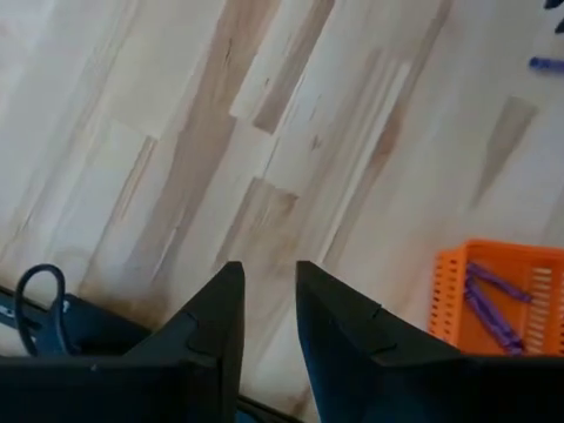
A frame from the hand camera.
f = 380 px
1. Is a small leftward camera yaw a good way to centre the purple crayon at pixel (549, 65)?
No
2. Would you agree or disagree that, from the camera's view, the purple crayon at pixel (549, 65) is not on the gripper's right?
Disagree
